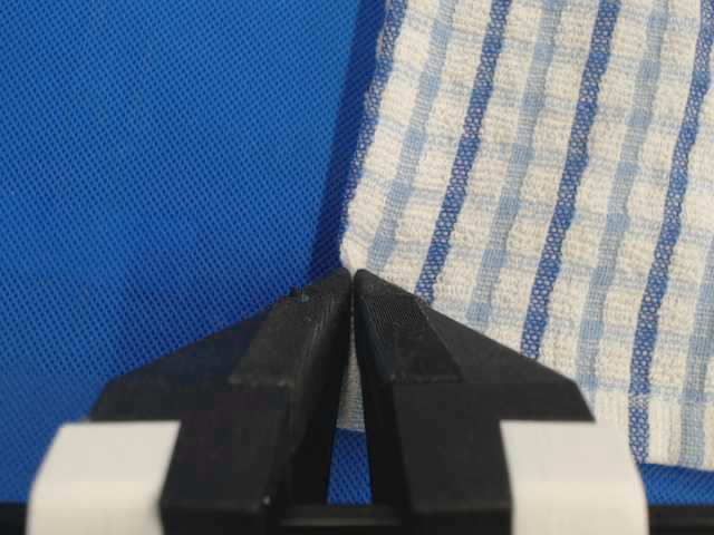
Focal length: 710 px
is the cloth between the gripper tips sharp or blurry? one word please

sharp

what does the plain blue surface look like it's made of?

it looks like a woven synthetic mesh fabric.

How much distance separates the camera from the point at 695,304? Measure in millimetres.

180 mm

Estimate depth: the towel located at 536,200. Measure in millimetres.

179 mm

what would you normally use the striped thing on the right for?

drying or wiping things

Work out how far the point at 35,361 is from the towel located at 536,200. Measure in millimetres.

130 mm

